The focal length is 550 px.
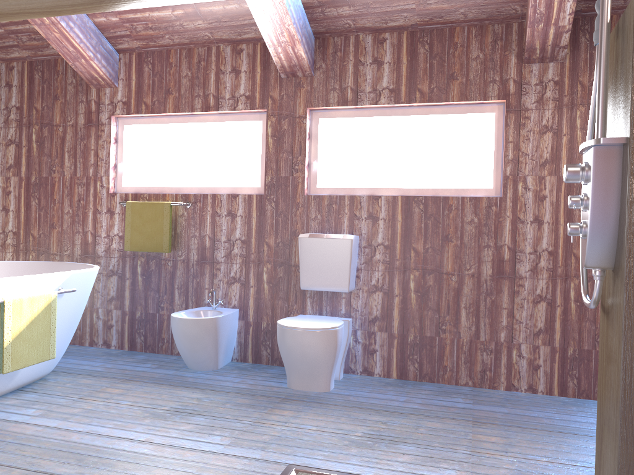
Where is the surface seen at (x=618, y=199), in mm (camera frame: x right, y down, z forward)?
(719, -91, 1309)

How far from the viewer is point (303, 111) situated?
3673 millimetres

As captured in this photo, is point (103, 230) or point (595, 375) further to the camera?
point (103, 230)

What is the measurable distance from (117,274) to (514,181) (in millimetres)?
2858

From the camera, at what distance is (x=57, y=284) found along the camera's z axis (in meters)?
3.00

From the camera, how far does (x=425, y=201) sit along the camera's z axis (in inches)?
135

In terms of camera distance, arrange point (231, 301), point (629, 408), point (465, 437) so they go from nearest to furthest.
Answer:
point (629, 408) → point (465, 437) → point (231, 301)

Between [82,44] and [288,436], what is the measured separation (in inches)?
116

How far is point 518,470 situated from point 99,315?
3.16 m

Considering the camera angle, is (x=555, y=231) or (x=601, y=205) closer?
(x=601, y=205)

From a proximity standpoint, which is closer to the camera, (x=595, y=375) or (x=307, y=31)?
(x=595, y=375)

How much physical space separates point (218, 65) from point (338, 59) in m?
0.87

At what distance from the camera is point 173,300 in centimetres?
397

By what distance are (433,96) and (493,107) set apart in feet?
1.23

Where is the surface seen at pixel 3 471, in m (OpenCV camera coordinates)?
(-1.15, 0.86, 2.02)

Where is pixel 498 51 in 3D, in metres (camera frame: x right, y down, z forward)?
(1.09, -1.12, 3.31)

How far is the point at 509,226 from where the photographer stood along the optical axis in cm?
329

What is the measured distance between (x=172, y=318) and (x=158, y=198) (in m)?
1.02

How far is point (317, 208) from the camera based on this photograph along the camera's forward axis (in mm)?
3643

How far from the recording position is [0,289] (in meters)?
2.60

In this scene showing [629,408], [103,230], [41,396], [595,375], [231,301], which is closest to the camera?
[629,408]

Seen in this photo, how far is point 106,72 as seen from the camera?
3983mm

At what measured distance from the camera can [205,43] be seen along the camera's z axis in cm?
386
